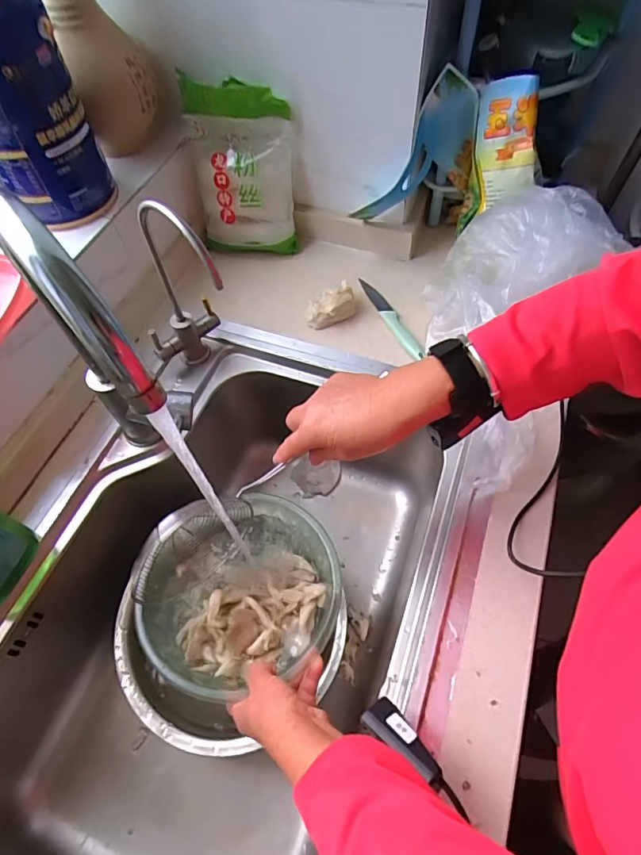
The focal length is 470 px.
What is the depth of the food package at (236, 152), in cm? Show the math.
Opposite edges: (233, 77), (241, 251)
Real size across the view ~ 24.6 cm
Apparent size = sqrt((241 - 233)**2 + (251 - 77)**2) = 174 px
Distance from the camera = focal length * real size / apparent size = 470 * 24.6 / 174 = 66.4 cm
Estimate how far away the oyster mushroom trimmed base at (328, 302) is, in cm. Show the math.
Opposite edges: (306, 322), (355, 295)
Real size across the view ~ 7.7 cm
Apparent size = sqrt((355 - 306)**2 + (322 - 295)**2) = 56 px
Distance from the camera = focal length * real size / apparent size = 470 * 7.7 / 56 = 64.6 cm
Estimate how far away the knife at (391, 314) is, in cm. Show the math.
Opposite edges: (361, 278), (421, 359)
Real size across the view ~ 14.2 cm
Apparent size = sqrt((421 - 361)**2 + (359 - 278)**2) = 101 px
Distance from the camera = focal length * real size / apparent size = 470 * 14.2 / 101 = 66.1 cm
